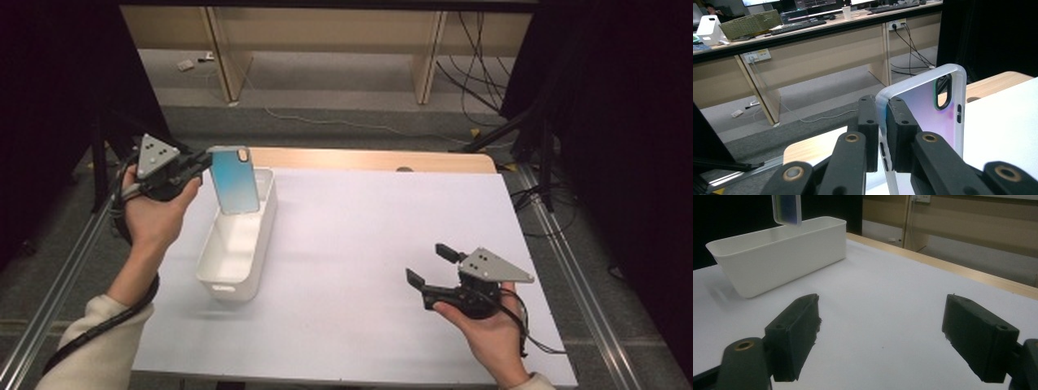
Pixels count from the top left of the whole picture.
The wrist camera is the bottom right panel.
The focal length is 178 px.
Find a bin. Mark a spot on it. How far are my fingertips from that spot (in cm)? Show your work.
Where the fingertips would meet: at (879, 302), depth ≈ 11.2 cm
Bin: at (780, 252), depth ≈ 33.8 cm
Ahead = object depth - fingertip depth = 33.8 - 11.2 = 22.6 cm
Right of the fingertips ≈ -17.1 cm
Down from the fingertips ≈ -8.3 cm
Straight-line distance = √(ahead² + right² + down²) = √(22.6² + (-17.1)² + (-8.3)²) = 29.5 cm
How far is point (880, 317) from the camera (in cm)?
30.0
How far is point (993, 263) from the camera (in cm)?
180.2
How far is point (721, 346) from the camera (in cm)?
25.1
